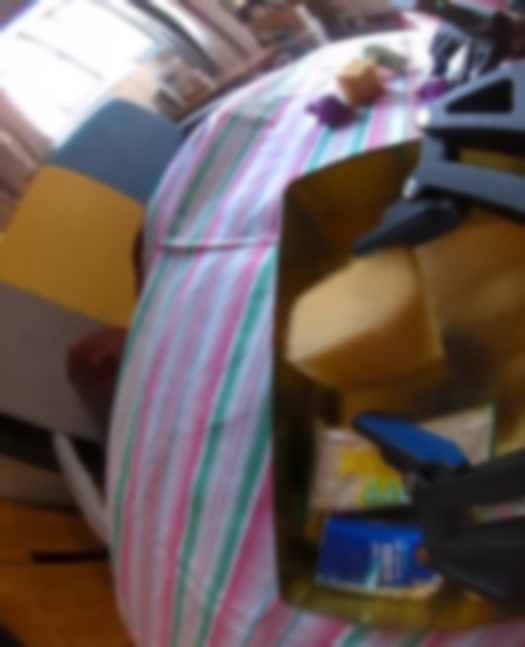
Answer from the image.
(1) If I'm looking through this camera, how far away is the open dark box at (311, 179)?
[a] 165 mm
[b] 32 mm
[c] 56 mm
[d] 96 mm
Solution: a
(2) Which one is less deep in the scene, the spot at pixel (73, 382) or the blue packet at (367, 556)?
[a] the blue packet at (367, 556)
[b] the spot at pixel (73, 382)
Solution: a
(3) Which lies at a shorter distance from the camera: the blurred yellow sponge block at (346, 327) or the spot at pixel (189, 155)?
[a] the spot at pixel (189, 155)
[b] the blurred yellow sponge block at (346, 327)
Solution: b
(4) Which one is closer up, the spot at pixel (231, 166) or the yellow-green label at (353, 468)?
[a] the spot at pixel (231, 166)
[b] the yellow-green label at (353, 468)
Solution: b
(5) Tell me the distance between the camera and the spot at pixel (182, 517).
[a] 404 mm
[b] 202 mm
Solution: b
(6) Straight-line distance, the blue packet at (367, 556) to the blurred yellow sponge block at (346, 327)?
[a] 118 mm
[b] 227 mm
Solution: a
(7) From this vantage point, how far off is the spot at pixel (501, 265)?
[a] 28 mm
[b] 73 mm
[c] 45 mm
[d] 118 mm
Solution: d
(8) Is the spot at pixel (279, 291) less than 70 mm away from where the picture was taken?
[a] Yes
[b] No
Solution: b
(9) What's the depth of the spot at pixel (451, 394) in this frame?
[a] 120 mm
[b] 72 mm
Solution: a
